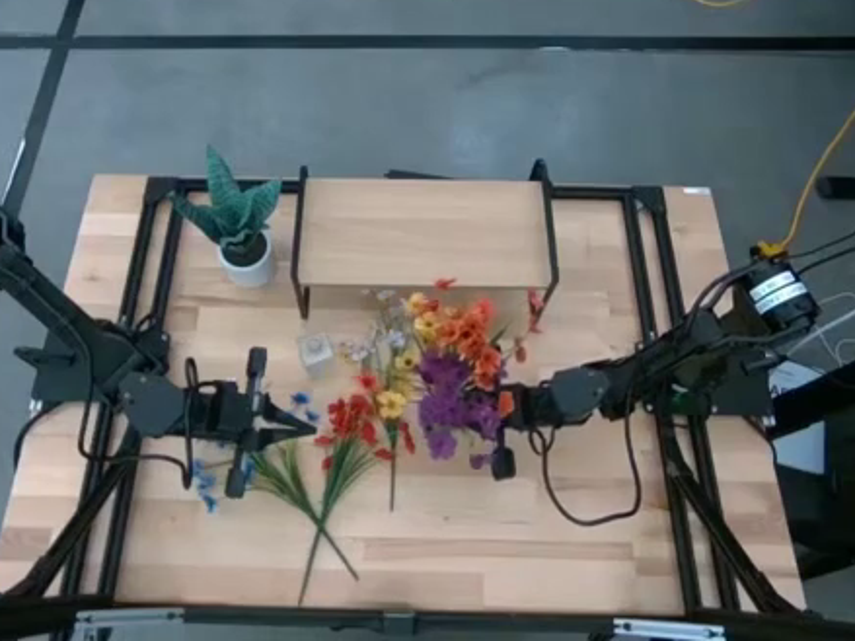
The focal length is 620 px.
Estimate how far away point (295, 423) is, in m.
0.77
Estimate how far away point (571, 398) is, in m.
0.77
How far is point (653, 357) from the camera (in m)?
0.77
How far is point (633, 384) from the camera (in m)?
0.81
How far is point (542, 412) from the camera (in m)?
0.84
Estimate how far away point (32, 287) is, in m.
0.71
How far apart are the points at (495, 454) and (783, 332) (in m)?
0.37
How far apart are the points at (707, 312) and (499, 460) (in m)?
0.32
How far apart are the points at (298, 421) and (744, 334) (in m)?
0.56
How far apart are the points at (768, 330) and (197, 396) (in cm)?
66.5
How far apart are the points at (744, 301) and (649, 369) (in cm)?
13.7
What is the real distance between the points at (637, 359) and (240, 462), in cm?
51.6
